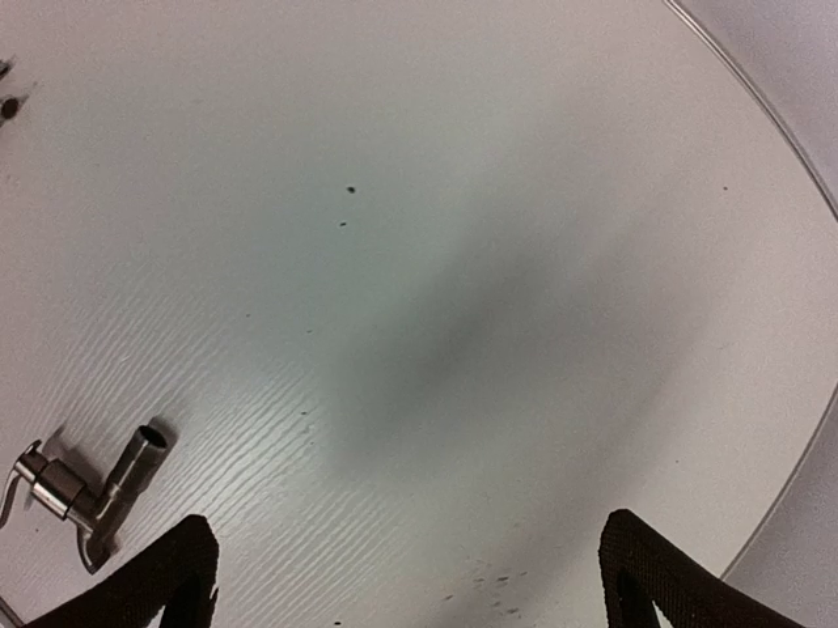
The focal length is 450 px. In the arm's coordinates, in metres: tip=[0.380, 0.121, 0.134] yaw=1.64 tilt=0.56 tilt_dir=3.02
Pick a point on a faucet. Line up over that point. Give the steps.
Faucet: at (59, 489)
Where the gripper would land: (383, 435)
Offset right in the image ≈ -0.191 m
Offset up in the image ≈ -0.040 m
Image right, in the arm's axes = (cos(yaw), sin(yaw)) = (cos(1.64), sin(1.64)) = (-0.069, 0.998)
Image up, in the arm's axes = (-sin(yaw), cos(yaw)) = (-0.998, -0.069)
Move = offset right × image right + offset up × image up = -0.191 × (-0.069, 0.998) + (-0.040) × (-0.998, -0.069) = (0.053, -0.188) m
Target = tip + move = (0.380, 0.121) + (0.053, -0.188) = (0.433, -0.067) m
Distance to move = √(0.053² + (-0.188)²) = 0.195 m
Lined up before the move (within 0.02 m)? 0.195 ≥ 0.02, so no
